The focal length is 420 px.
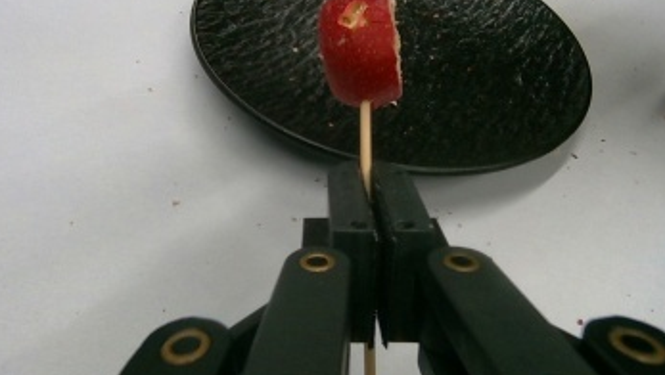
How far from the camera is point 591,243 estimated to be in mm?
176

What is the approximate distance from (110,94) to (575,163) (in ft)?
0.743

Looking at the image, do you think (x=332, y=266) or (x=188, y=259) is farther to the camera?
(x=188, y=259)

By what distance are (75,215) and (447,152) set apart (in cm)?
14.7

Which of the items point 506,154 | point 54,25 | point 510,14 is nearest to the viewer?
point 506,154

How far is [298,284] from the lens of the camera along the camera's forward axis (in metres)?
0.065

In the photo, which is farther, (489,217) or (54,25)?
(54,25)

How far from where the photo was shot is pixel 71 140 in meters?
0.174

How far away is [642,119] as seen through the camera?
23.2 centimetres

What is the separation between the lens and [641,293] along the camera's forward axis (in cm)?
16.5

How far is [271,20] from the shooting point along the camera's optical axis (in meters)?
0.223

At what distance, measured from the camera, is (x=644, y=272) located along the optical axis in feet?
0.561

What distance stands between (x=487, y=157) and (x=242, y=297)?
0.109 metres

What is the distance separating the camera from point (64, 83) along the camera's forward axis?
19.3cm

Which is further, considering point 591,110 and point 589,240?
point 591,110

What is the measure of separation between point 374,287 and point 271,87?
0.420ft

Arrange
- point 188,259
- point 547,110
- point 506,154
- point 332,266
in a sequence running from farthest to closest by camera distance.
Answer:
point 547,110 → point 506,154 → point 188,259 → point 332,266

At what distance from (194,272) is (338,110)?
0.092 meters

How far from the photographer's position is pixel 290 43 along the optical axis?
8.50 inches

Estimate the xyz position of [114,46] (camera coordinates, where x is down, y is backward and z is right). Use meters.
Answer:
(-0.074, -0.213, -0.115)

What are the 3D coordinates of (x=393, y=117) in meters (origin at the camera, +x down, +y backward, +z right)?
(-0.032, -0.190, 0.028)

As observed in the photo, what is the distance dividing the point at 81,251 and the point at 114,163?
1.60 inches

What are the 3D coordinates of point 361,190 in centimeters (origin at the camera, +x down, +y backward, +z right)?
(0.1, -9.0, 0.6)
